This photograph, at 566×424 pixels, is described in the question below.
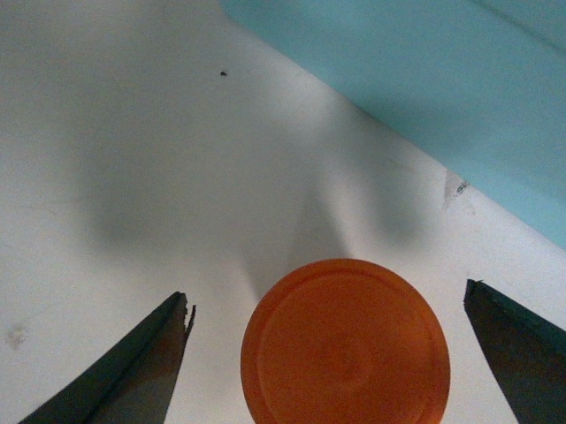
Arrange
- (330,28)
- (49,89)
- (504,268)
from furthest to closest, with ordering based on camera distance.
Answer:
(49,89) → (504,268) → (330,28)

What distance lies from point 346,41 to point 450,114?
48 millimetres

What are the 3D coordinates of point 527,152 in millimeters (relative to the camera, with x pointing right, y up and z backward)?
(82, 22, -118)

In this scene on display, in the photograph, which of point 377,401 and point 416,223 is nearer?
point 377,401

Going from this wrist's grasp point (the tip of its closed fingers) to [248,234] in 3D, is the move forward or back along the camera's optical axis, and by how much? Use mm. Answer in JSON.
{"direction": "forward", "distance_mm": 61}

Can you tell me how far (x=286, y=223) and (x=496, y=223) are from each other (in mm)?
96

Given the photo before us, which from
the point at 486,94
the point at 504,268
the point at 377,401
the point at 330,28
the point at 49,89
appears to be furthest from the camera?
the point at 49,89

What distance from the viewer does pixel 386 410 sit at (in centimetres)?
7.3

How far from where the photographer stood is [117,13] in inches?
7.35

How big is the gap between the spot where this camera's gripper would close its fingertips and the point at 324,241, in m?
0.06

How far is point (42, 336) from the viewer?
15.4 cm

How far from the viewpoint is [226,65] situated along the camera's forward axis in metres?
0.18

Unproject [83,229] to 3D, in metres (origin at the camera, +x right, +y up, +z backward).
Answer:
(-0.093, -0.006, -0.162)

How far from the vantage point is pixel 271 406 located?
0.07 meters

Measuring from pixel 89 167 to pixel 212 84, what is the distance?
0.238 feet

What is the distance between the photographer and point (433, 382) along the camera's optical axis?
0.07 metres

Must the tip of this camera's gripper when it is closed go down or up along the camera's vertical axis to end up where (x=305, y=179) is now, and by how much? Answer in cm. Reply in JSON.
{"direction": "up", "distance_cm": 4.0}

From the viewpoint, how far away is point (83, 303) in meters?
0.15

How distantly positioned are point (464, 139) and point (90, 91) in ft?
0.58

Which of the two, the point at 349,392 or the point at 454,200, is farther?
the point at 454,200

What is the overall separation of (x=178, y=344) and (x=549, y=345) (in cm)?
8.6

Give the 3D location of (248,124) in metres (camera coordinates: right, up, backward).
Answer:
(-0.017, 0.045, -0.173)

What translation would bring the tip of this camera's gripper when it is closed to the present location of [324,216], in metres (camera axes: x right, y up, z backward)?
(0.011, 0.022, -0.062)

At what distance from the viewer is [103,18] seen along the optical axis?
0.610 ft

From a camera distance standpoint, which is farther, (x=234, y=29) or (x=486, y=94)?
(x=234, y=29)

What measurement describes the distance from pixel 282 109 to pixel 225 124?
29mm

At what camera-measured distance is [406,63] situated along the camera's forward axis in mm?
121
